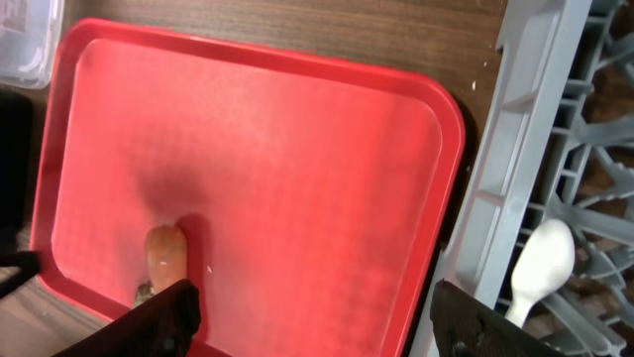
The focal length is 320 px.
<question>How much do the fingers need to go left or right to get in line with the spoon seen at (542, 271) in centimetres?</question>
<answer>right 13.2</answer>
<question>Depth reading at the spoon seen at (542, 271) in centimetres?</question>
<answer>18.4</answer>
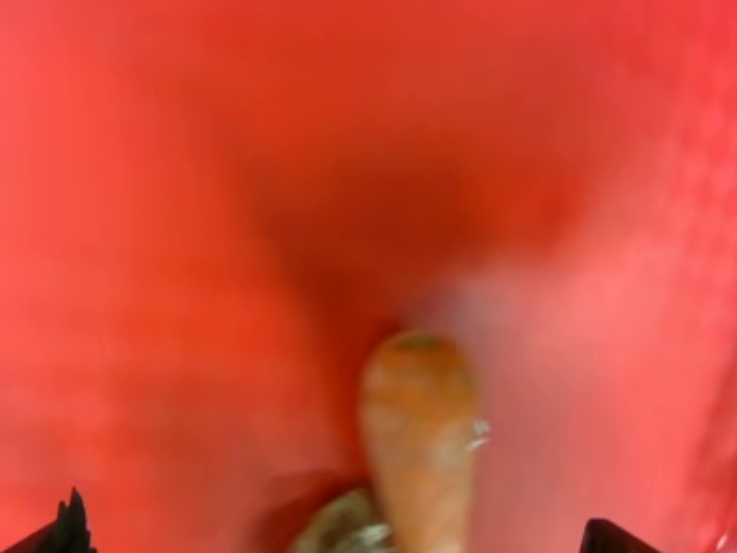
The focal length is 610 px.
<question>How much do the fingers need to go left or right to get in line with the carrot seen at (421, 425) in centimetres?</question>
<answer>right 2.5</answer>
<question>Depth reading at the carrot seen at (421, 425) in centimetres?</question>
<answer>17.4</answer>
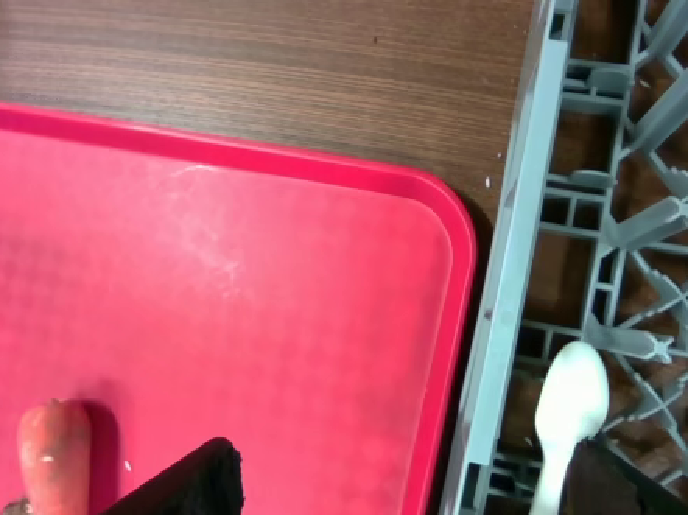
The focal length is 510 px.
<question>How much do the fingers need to go left or right to get in line with the spoon seen at (572, 409) in centimetres?</question>
<answer>right 7.4</answer>
<question>Depth reading at the carrot seen at (53, 433) in centimetres?</question>
<answer>28.9</answer>
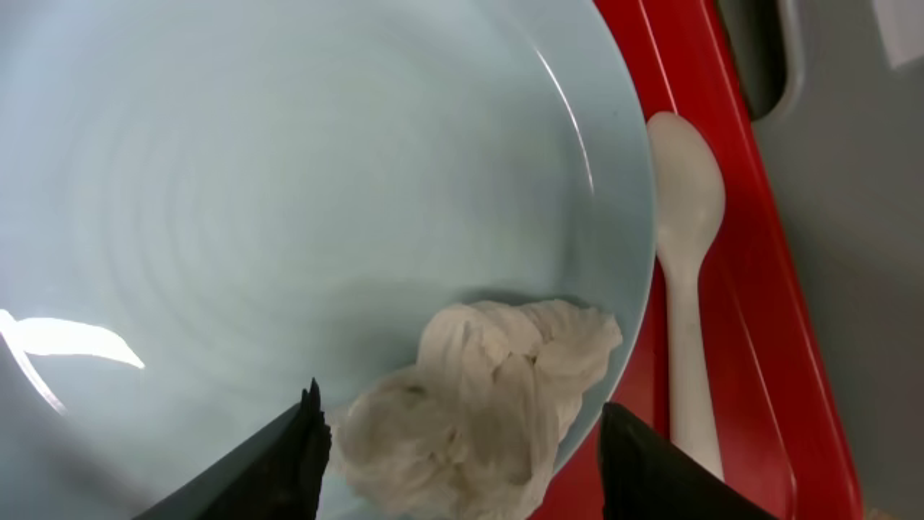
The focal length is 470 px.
<question>How much do the fingers need to go left or right to get in line with the red tray seen at (787, 464) in centimetres?</question>
<answer>right 12.5</answer>
<question>Depth reading at the red tray seen at (787, 464) in centimetres?</question>
<answer>17.7</answer>
